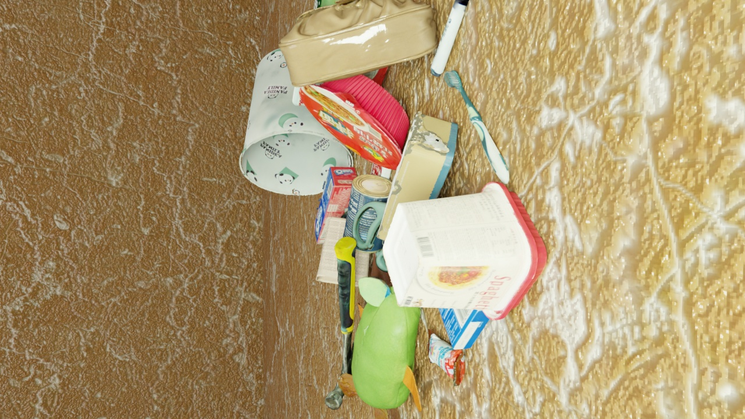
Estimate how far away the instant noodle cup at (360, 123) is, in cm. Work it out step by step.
Opposite edges: (301, 87), (395, 168)
Real size parallel to the image plane ≈ 18.7 cm
Size in pixels = √((395 − 301)² + (168 − 87)²) = 124 px
Focal length ≈ 530 px
Depth = focal length × real size / size in pixels = 530 × 18.7 / 124 = 79.9 cm
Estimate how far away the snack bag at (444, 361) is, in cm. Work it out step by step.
Opposite edges: (429, 331), (458, 385)
Real size parallel to the image plane ≈ 7.7 cm
Size in pixels = √((458 − 429)² + (385 − 331)²) = 61 px
Depth = focal length × real size / size in pixels = 530 × 7.7 / 61 = 66.9 cm
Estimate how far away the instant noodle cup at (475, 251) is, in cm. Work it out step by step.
Opposite edges: (383, 250), (546, 250)
Real size parallel to the image plane ≈ 16.1 cm
Size in pixels = 546 − 383 = 163 px
Depth = focal length × real size / size in pixels = 530 × 16.1 / 163 = 52.3 cm
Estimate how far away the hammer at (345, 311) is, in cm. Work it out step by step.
Opposite edges: (347, 237), (336, 409)
Real size parallel to the image plane ≈ 29.3 cm
Size in pixels = √((347 − 336)² + (409 − 237)²) = 172 px
Depth = focal length × real size / size in pixels = 530 × 29.3 / 172 = 90.3 cm
